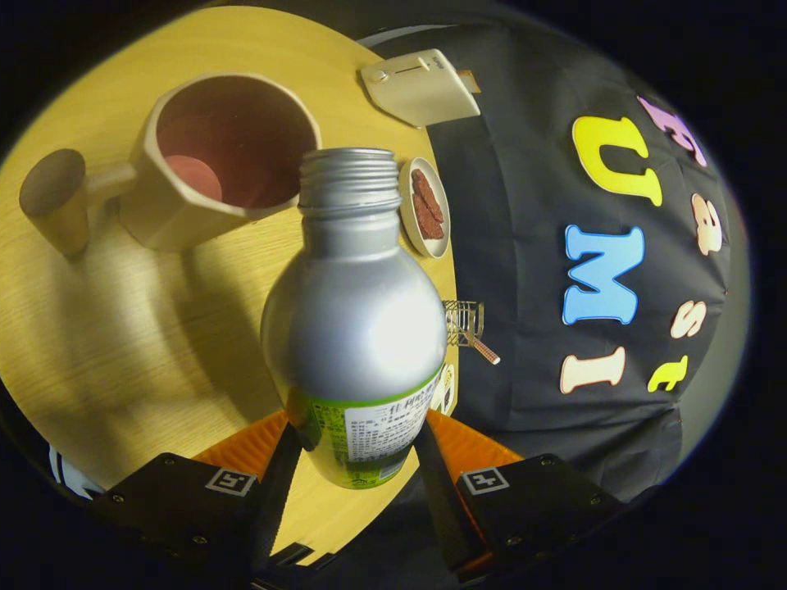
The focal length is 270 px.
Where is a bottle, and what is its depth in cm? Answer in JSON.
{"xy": [356, 328], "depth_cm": 7.1}
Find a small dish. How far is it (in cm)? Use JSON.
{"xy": [425, 210], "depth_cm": 46.3}
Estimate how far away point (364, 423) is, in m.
0.084
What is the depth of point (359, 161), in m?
0.064
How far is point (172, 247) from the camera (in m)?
0.150
